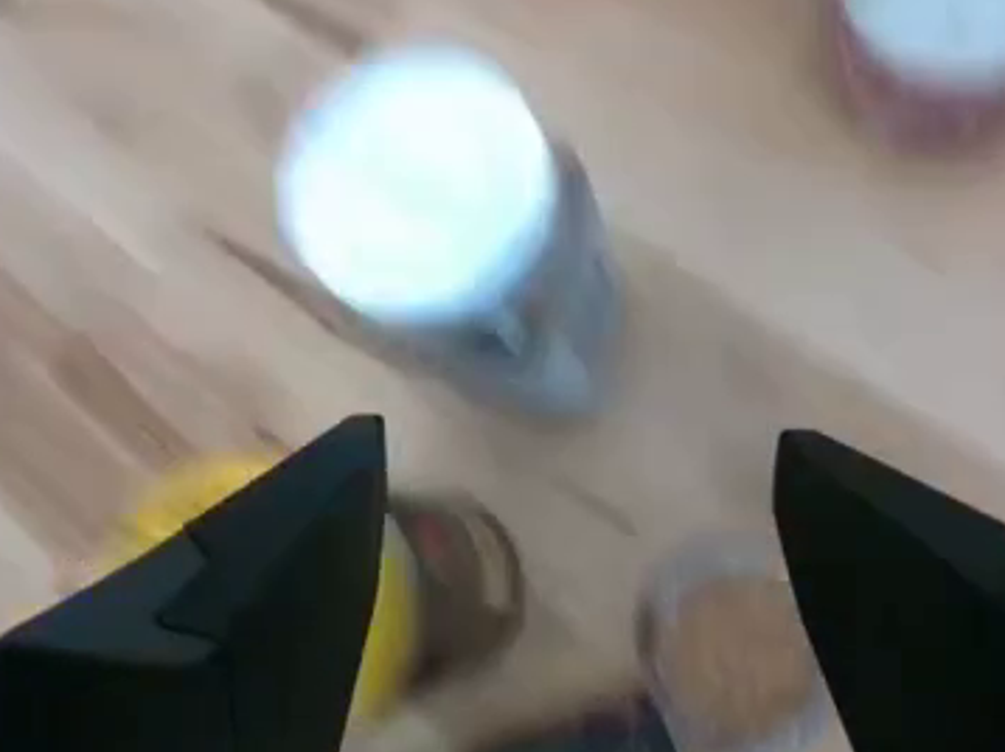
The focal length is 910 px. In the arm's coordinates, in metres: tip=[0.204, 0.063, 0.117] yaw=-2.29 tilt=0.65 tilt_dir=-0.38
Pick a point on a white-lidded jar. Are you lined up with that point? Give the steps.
White-lidded jar: at (436, 206)
Going straight down, the gripper lands at: (669, 500)
Offset right in the image ~ -0.026 m
Offset up in the image ~ 0.041 m
Image right, in the arm's axes = (cos(yaw), sin(yaw)) = (cos(-2.29), sin(-2.29)) = (-0.659, -0.752)
Image up, in the arm's axes = (-sin(yaw), cos(yaw)) = (0.752, -0.659)
Move = offset right * image right + offset up * image up = -0.026 * (-0.659, -0.752) + 0.041 * (0.752, -0.659) = (0.048, -0.007) m
Target = tip + move = (0.204, 0.063) + (0.048, -0.007) = (0.252, 0.056) m
Length of the move = sqrt(0.048**2 + (-0.007)**2) = 0.049 m
Lined up (within 0.02 m)? 0.049 >= 0.02, so no
